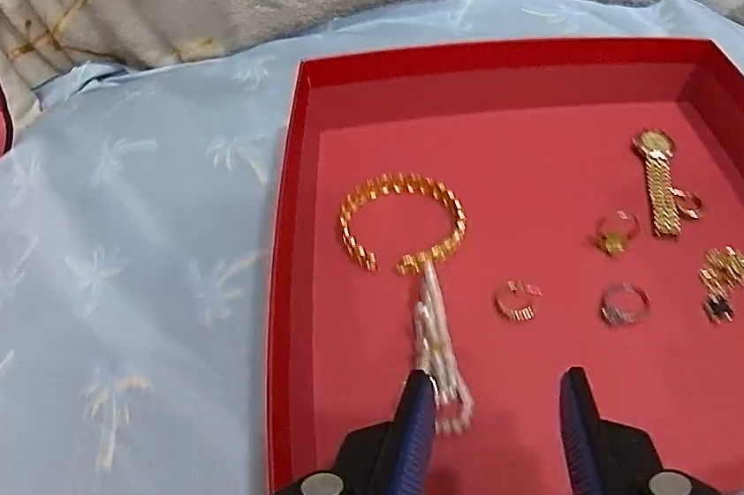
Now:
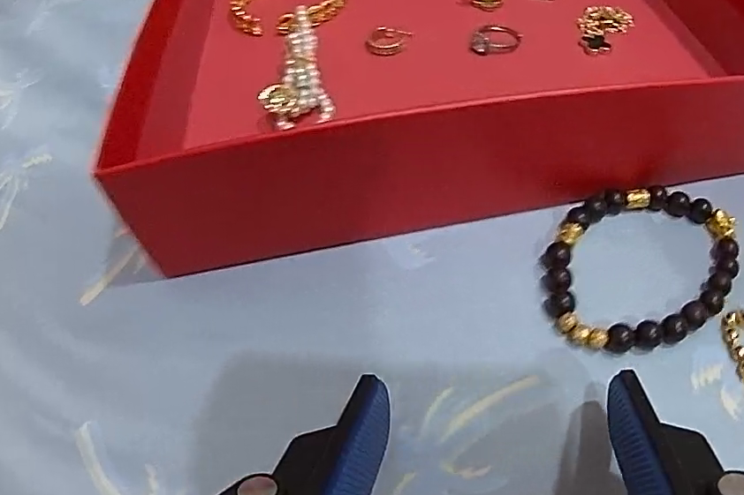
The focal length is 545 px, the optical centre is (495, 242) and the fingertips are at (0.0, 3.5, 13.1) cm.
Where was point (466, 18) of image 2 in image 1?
[595, 272]
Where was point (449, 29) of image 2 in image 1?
[579, 289]
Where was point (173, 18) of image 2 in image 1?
[292, 248]
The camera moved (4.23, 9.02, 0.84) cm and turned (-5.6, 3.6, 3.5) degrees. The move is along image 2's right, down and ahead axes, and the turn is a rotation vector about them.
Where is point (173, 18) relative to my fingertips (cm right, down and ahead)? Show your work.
In image 1: (292, 248)
Lens distortion: too large to triangulate
Depth ≈ 18.0 cm
Right of the camera ≈ -13.1 cm
Down from the camera ≈ -9.1 cm
Offset = (right, down, depth) - fingertips = (-13.1, -9.1, 18.0) - (0.0, 3.5, 13.1) = (-13.1, -12.6, 4.9) cm
Between the fingers? no
